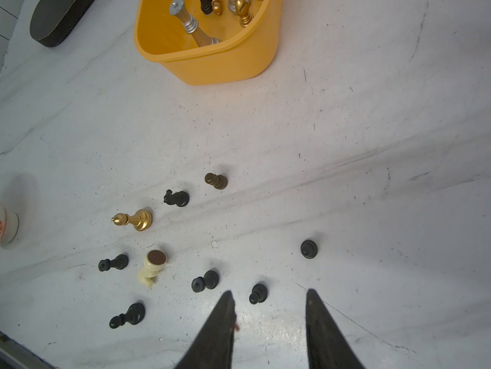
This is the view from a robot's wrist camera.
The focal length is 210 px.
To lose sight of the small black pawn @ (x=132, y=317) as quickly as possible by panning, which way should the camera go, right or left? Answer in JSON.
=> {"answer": "right"}
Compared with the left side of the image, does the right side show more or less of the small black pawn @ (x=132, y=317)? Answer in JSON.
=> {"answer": "less"}
